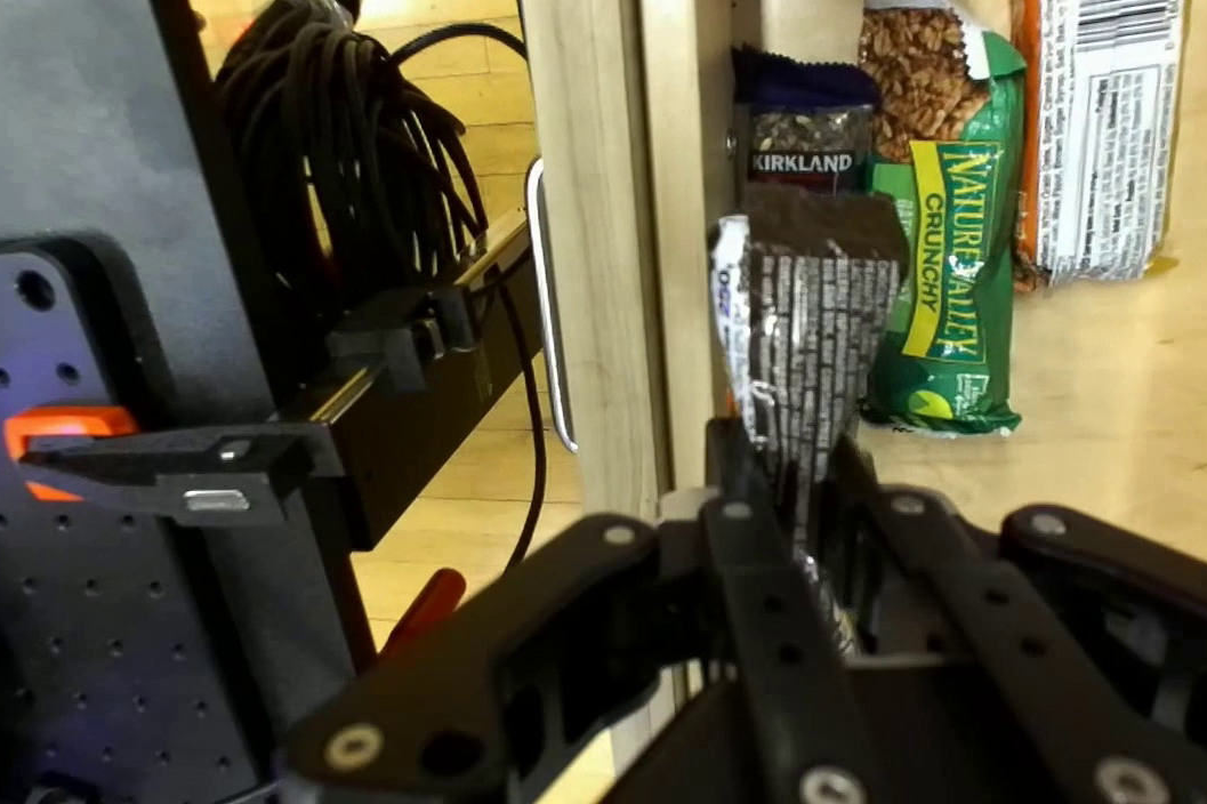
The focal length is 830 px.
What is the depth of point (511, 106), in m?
0.990
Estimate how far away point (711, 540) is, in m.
0.114
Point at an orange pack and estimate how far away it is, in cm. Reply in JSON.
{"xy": [1109, 142], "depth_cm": 22.8}
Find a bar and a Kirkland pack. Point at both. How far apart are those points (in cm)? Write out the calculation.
Bar: pixel (812, 336), depth ≈ 13.9 cm
Kirkland pack: pixel (804, 123), depth ≈ 24.7 cm
Difference in the image plane ≈ 7.2 cm
Depth difference = 24.7 − 13.9 = 10.8 cm
Straight-line distance = √(difference in the image plane² + depth difference²) = √(7.2² + 10.8²) = 13.0 cm
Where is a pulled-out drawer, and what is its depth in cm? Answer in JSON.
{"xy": [683, 154], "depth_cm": 19.0}
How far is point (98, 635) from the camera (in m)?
0.290
